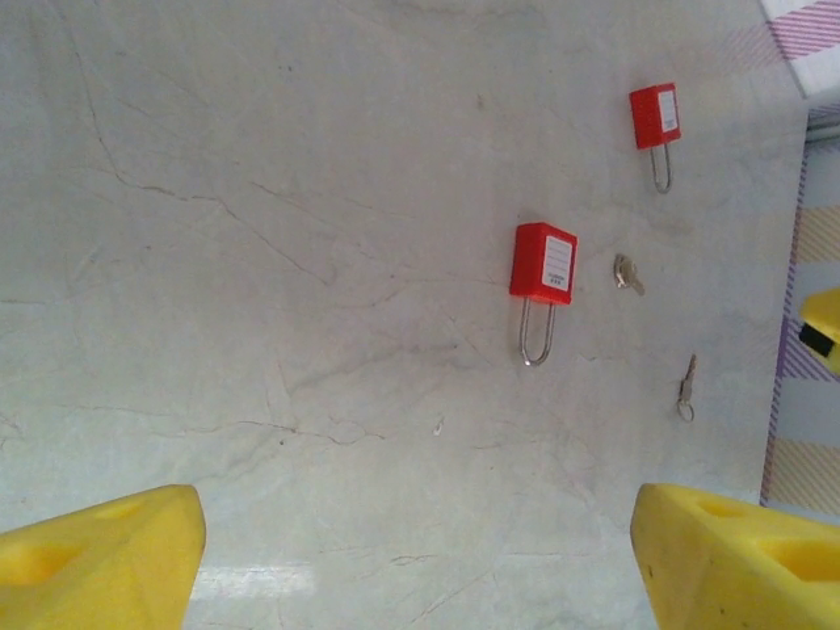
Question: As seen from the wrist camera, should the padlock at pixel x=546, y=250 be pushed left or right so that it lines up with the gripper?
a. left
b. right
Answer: a.

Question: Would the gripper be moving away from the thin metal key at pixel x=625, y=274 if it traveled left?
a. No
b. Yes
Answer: b.

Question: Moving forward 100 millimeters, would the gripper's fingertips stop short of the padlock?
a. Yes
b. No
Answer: a.

